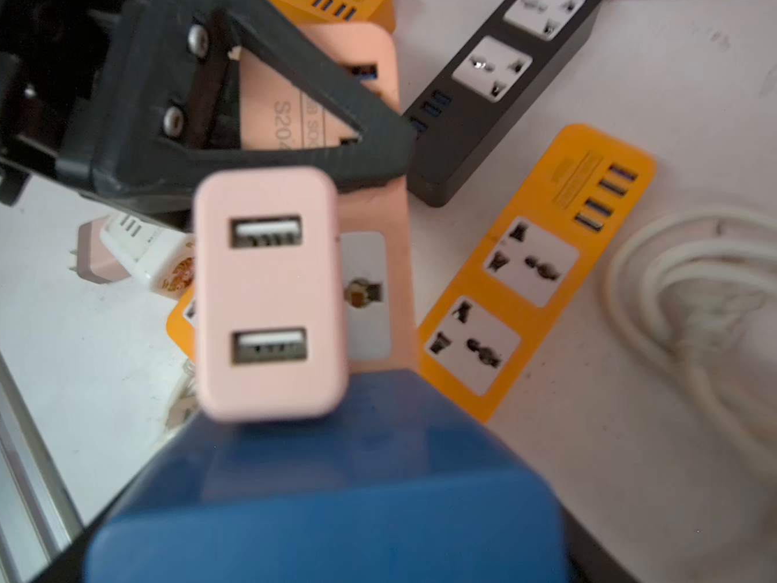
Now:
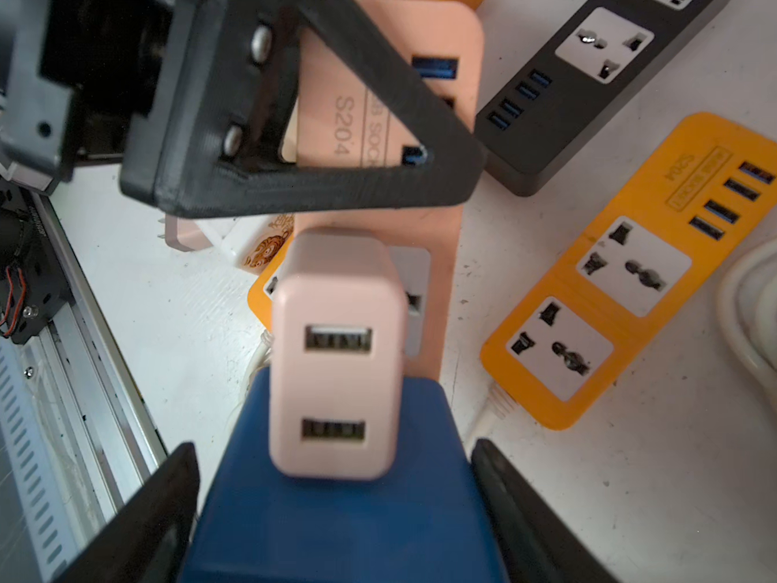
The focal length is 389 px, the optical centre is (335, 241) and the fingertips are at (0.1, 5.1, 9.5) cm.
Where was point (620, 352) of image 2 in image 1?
[526, 343]
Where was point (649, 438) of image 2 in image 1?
[562, 425]
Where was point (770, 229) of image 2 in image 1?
[638, 220]
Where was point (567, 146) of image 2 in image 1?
[469, 156]
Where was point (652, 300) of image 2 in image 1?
[549, 291]
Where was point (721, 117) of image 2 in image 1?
[591, 127]
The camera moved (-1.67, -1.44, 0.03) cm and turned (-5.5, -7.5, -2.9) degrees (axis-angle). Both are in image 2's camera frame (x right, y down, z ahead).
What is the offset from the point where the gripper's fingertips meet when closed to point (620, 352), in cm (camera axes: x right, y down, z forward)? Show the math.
Match in image 1: (526, 343)
Lens distortion: small
Corrected for the turn = (526, 343) rotated by (5.5, 7.5, 2.9) degrees = (584, 321)
Parallax in x = 584 − 620 = -36 px
Pixels from centre = 584 − 335 = 249 px
Depth = (focal length × move right − pixels from centre × move ahead) / parallax = (389 × (-1.67) − 249 × 0.03) / (-36) = (-649.63 − 7.47) / (-36) = -657.1 / (-36) = 18.3 cm
Right of the camera ≈ 13.5 cm
Down from the camera ≈ 4.8 cm
From the fingertips = (right, down, depth) − fingertips = (13.5, 4.8, 18.3) − (0.1, 5.1, 9.5) = (13.4, -0.3, 8.8) cm
Between the fingers? no
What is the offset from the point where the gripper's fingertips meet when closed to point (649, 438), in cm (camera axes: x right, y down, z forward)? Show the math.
Match in image 1: (562, 425)
Lens distortion: small
Corrected for the turn = (562, 425) rotated by (5.5, 7.5, 2.9) degrees = (615, 408)
Parallax in x = 615 − 649 = -34 px
Pixels from centre = 615 − 335 = 280 px
Depth = (focal length × move right − pixels from centre × move ahead) / parallax = (389 × (-1.67) − 280 × 0.03) / (-34) = (-649.63 − 8.4) / (-34) = -658.03 / (-34) = 19.4 cm
Right of the camera ≈ 15.8 cm
Down from the camera ≈ 9.2 cm
From the fingertips = (right, down, depth) − fingertips = (15.8, 9.2, 19.4) − (0.1, 5.1, 9.5) = (15.7, 4.1, 9.9) cm
Between the fingers? no
